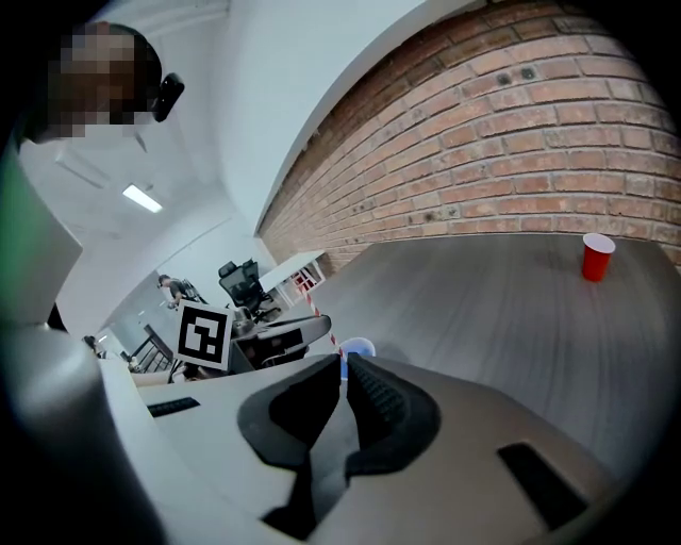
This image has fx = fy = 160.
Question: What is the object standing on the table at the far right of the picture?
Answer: It is a red cup with a white inside.

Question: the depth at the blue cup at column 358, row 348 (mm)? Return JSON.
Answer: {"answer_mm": 259}

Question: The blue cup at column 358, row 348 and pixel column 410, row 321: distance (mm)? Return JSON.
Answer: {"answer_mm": 146}

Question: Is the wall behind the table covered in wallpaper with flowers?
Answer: No, the wall behind the table is brick.

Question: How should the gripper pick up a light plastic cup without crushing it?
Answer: Grip the sides gently

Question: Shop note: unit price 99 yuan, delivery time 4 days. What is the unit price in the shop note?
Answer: 99 yuan

